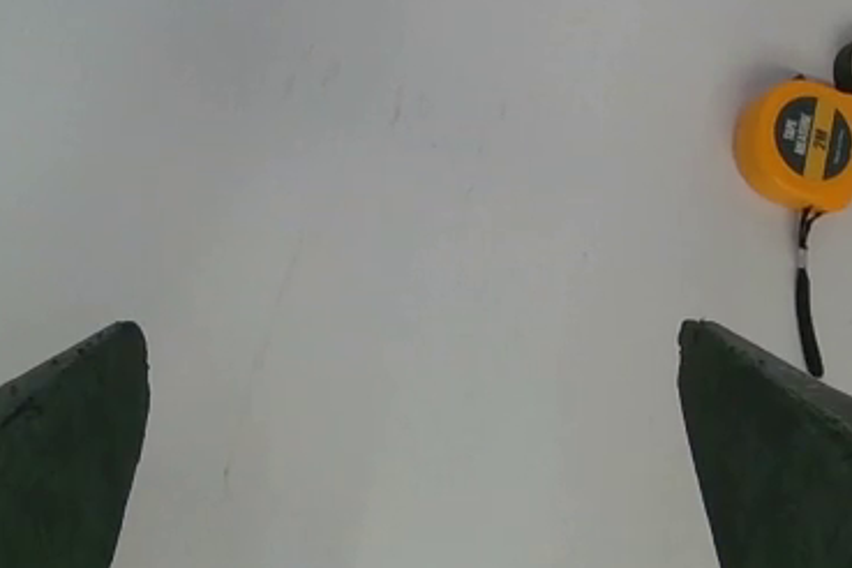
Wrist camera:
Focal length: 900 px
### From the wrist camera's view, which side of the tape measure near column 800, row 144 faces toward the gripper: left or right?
left

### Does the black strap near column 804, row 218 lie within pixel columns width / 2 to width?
yes

